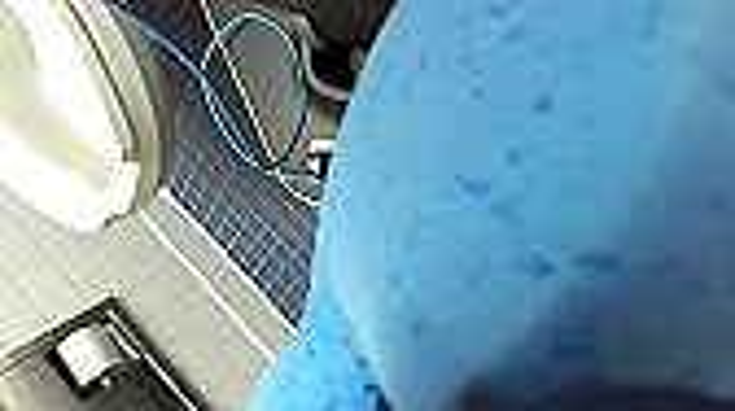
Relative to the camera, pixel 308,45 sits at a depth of 0.397 m.
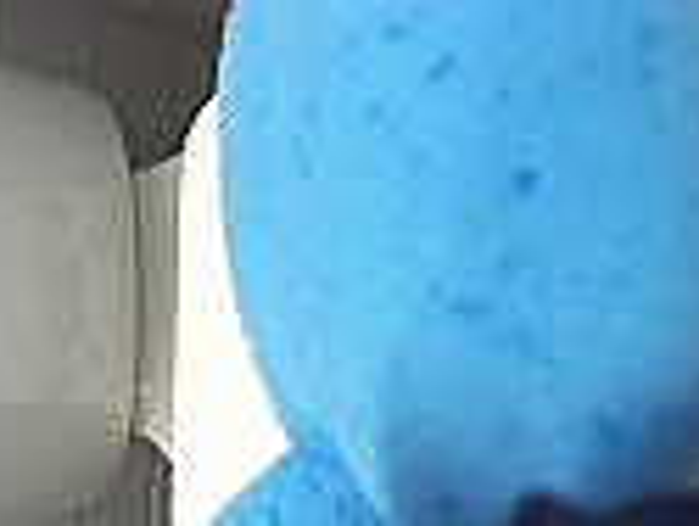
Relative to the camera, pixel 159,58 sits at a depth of 0.571 m.
